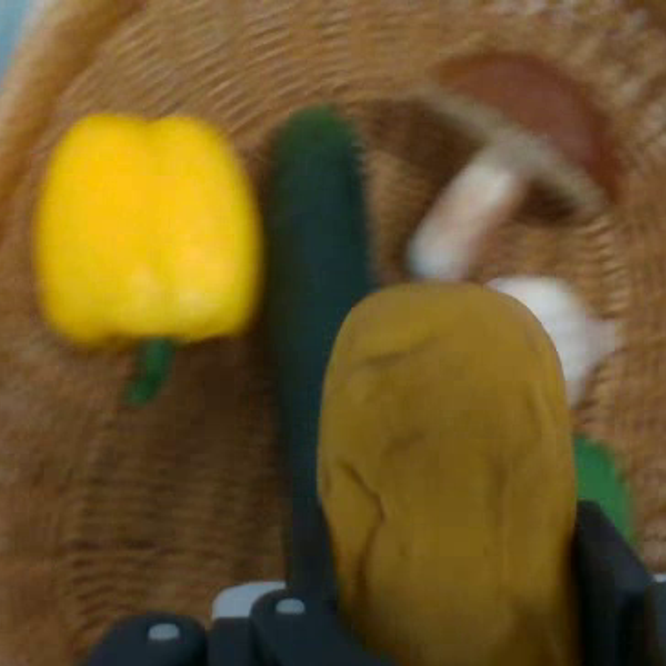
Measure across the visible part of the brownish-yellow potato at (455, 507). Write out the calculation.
Physical size ≈ 4.0 cm
Opposite edges: (325, 511), (575, 505)
Apparent size = √((575 − 325)² + (511 − 505)²) = 250 px
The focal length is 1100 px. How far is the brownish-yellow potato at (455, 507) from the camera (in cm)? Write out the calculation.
Depth = focal length × physical size ÷ apparent size = 1100 × 4.0 ÷ 250 = 17.6 cm
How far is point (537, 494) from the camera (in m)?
0.172
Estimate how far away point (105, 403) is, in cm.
39.9
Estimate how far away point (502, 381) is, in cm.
17.4
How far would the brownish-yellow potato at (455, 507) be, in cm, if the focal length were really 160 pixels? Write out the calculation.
Depth = focal length × physical size ÷ apparent size = 160 × 4.0 ÷ 250 = 2.6 cm
